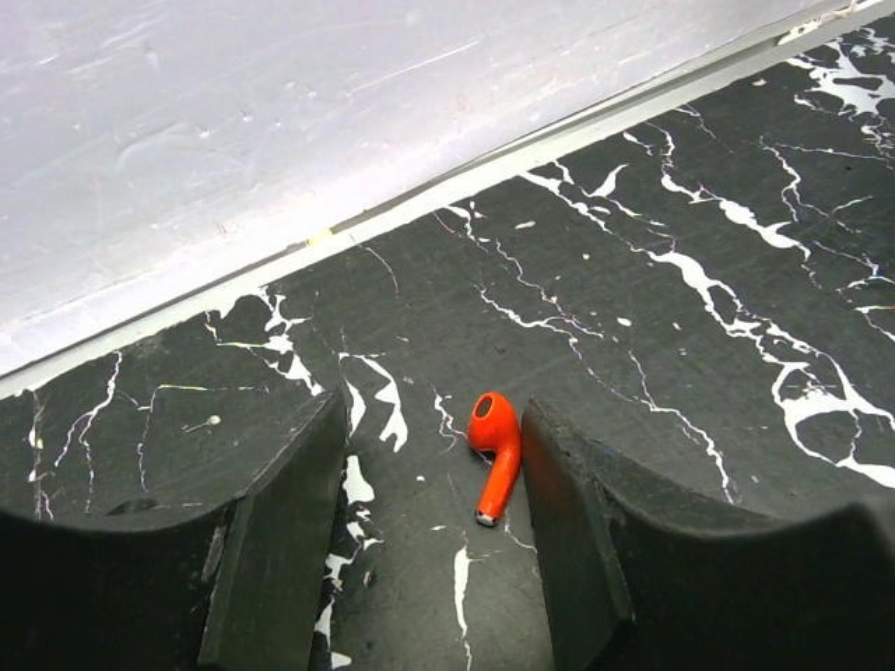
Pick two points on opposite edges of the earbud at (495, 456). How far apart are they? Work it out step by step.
True size ≈ 3.4 cm
Edge pixels: (495, 393), (495, 524)
Apparent size = 524 - 393 = 131 px
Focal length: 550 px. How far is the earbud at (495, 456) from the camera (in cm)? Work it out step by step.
Depth = focal length · true size / apparent size = 550 · 3.4 / 131 = 14.3 cm
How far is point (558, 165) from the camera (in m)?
0.220
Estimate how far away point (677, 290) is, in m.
0.174
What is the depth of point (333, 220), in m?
0.221
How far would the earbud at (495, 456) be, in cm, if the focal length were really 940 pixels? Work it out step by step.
Depth = focal length · true size / apparent size = 940 · 3.4 / 131 = 24.4 cm
